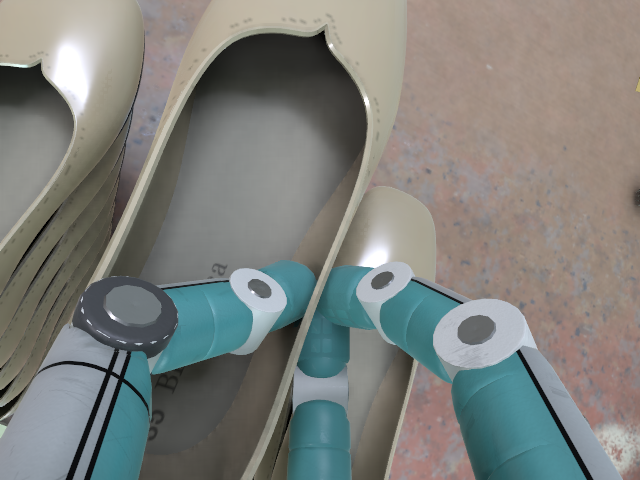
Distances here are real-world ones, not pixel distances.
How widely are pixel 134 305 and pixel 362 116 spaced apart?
126 mm

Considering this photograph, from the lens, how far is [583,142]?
1.822 ft

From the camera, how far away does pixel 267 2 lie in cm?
13.5

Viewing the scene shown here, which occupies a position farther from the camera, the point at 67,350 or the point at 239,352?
the point at 239,352

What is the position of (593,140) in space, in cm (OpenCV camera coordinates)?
(37.2, -13.5, 56.0)

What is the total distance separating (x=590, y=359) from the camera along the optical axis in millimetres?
538

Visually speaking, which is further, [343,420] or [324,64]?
[324,64]

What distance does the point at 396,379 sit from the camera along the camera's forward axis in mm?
266

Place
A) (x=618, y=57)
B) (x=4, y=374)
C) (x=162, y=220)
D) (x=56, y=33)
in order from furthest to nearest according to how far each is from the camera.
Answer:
1. (x=618, y=57)
2. (x=4, y=374)
3. (x=56, y=33)
4. (x=162, y=220)

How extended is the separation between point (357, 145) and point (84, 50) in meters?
0.153

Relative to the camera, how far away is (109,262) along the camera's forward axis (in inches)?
3.91

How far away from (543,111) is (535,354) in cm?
56.7

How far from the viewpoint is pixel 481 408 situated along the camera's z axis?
6.5cm

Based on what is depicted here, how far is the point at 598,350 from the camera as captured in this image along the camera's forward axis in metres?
0.543

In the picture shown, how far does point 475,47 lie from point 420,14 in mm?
82

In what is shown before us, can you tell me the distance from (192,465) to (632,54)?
75.1 centimetres

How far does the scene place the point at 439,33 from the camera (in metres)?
0.502

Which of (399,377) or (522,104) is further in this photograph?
(522,104)

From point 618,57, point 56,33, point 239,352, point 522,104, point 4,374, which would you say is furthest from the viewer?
point 618,57

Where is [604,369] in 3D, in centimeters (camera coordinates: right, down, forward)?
(37.5, 17.1, 54.4)

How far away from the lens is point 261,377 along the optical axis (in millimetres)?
133

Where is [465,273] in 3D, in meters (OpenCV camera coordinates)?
(0.174, 0.040, 0.493)

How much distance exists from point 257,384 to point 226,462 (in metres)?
0.023
